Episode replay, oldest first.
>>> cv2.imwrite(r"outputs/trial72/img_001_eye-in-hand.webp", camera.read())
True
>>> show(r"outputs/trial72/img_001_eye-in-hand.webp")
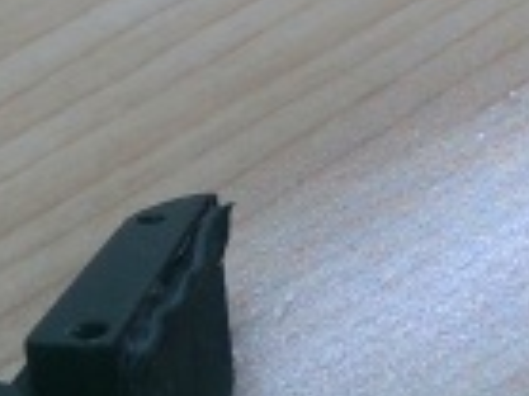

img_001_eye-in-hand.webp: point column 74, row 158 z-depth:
12.7 centimetres.
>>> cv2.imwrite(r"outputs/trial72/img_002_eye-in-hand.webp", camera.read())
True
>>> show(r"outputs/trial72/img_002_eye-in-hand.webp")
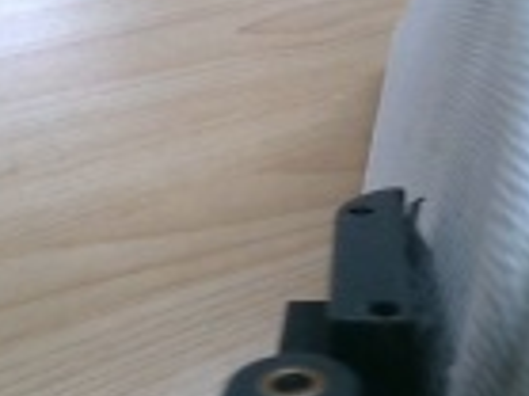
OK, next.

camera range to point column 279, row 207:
21.5 centimetres.
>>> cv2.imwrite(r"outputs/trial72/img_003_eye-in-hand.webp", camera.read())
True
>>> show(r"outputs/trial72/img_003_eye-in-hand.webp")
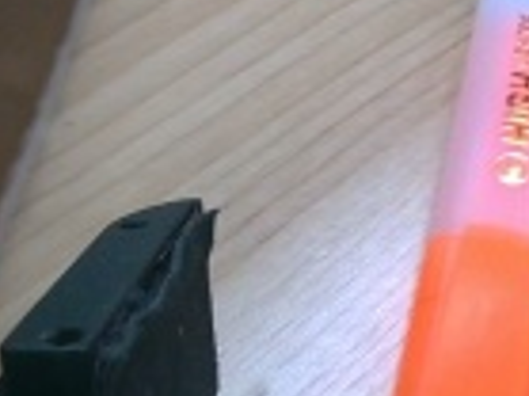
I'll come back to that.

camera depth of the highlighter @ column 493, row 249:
13.5 centimetres.
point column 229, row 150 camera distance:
17.1 centimetres.
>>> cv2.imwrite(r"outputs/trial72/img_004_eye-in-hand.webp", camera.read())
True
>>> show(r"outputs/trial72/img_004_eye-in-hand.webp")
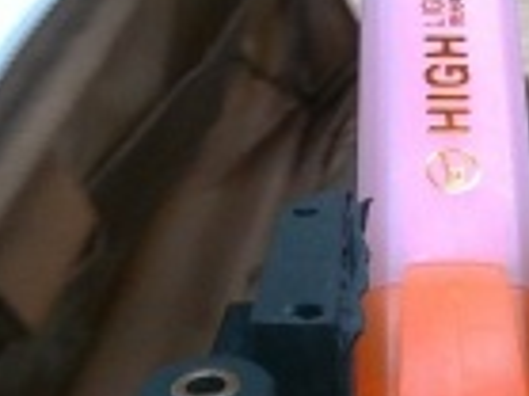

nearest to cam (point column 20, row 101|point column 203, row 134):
Point column 20, row 101.
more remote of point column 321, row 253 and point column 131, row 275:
Point column 131, row 275.
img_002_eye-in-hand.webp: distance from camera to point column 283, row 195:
21.8 centimetres.
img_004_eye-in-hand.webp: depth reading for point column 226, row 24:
24.7 centimetres.
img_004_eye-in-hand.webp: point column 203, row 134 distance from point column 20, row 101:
12.6 centimetres.
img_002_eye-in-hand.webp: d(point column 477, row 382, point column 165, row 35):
20.2 centimetres.
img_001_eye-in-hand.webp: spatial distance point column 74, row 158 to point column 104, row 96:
1.2 centimetres.
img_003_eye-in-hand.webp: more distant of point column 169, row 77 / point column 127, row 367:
Point column 169, row 77.
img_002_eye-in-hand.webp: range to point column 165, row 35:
25.8 centimetres.
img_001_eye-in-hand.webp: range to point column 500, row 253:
11.4 centimetres.
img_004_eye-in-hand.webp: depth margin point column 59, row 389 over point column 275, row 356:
13.3 centimetres.
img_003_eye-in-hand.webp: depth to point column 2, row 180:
16.3 centimetres.
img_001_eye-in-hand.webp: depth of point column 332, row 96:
13.0 centimetres.
